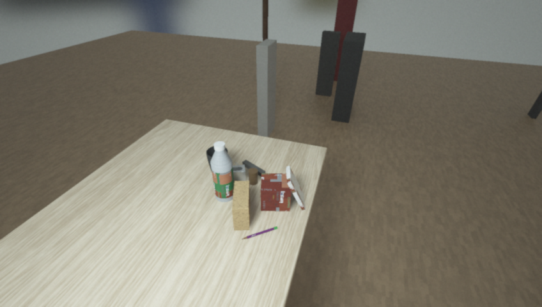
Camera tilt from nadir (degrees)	55
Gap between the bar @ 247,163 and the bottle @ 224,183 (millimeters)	111
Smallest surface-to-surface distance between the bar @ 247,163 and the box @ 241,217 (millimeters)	120
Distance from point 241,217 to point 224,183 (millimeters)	124
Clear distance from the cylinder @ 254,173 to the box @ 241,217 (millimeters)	74
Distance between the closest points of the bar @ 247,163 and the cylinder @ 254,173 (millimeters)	22
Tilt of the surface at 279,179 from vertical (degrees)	90
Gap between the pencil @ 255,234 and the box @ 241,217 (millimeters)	19
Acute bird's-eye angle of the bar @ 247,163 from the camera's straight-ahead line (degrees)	48
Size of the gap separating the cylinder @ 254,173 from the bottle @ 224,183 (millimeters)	59
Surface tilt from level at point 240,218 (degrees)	90
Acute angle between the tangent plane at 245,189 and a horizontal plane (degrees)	1
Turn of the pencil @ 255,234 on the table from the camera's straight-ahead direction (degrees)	67
